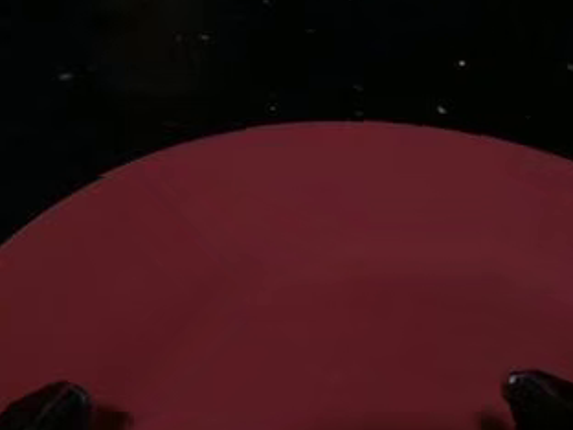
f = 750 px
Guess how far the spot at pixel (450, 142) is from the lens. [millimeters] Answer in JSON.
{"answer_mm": 189}

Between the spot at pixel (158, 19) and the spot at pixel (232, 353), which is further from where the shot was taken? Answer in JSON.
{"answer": "spot at pixel (158, 19)"}

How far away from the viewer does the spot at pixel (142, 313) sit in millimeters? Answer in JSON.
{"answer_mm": 139}

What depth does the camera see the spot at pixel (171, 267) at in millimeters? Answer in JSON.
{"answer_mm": 149}

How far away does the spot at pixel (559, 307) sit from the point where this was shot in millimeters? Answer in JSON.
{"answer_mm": 172}

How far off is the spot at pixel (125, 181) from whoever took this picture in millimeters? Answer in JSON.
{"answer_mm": 158}

